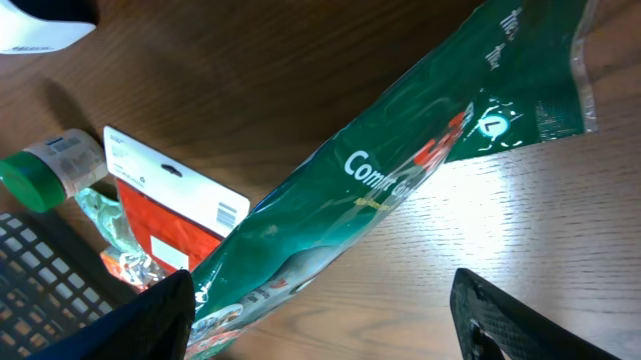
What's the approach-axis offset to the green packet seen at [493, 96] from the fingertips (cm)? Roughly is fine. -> 11 centimetres
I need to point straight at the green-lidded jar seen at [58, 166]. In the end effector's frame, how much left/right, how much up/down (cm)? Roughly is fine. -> left 28 centimetres, down 6 centimetres
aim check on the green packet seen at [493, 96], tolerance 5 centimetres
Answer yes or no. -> no
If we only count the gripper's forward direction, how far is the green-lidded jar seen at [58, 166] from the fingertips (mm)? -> 248 millimetres
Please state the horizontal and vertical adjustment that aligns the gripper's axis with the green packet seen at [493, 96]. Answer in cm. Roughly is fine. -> right 10 centimetres, up 4 centimetres
